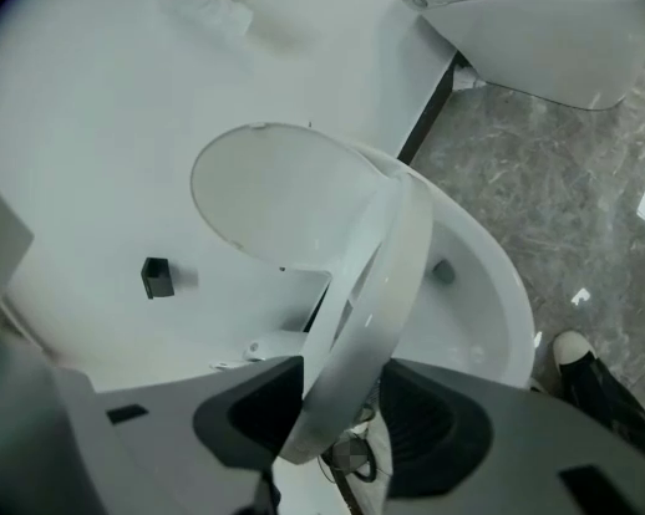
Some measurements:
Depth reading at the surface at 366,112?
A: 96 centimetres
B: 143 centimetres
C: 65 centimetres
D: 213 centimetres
C

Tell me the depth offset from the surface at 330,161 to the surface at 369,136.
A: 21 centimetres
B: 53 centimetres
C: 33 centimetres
C

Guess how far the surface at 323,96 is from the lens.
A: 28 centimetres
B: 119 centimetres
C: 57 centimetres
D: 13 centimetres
C

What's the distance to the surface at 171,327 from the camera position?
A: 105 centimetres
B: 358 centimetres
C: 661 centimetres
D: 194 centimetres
A

